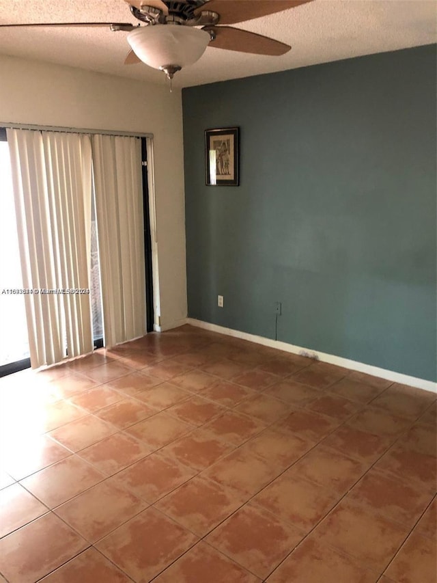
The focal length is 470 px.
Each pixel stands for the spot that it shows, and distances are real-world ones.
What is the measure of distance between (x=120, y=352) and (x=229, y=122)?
2171 mm

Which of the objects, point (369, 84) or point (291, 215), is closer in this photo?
point (369, 84)

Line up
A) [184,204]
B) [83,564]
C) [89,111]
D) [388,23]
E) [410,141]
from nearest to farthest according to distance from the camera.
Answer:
[83,564], [388,23], [410,141], [89,111], [184,204]

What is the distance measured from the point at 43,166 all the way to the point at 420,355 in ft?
9.84

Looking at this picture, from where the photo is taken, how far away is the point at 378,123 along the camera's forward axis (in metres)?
3.21

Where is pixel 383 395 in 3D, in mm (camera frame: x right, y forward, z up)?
(1127, 3234, -710)

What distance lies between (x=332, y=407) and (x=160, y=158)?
8.59 feet

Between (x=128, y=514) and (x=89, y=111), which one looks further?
(x=89, y=111)

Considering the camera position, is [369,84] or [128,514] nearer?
[128,514]

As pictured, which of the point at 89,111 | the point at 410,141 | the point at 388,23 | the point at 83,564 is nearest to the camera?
the point at 83,564

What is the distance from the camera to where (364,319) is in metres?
3.52

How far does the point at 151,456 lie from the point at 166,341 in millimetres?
1814

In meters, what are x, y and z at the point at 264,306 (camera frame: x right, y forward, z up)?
(0.40, 4.14, -0.13)

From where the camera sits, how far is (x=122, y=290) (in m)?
4.16

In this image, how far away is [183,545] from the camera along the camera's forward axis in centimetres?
196

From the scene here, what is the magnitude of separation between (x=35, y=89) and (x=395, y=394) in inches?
129

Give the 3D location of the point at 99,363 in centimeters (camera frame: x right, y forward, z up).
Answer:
(-96, 381, -58)

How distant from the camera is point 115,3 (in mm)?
2219

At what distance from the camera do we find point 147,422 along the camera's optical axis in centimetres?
290

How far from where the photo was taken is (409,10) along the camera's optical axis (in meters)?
2.33

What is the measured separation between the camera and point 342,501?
2217mm

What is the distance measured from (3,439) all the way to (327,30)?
2950 mm

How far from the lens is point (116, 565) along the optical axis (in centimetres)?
186
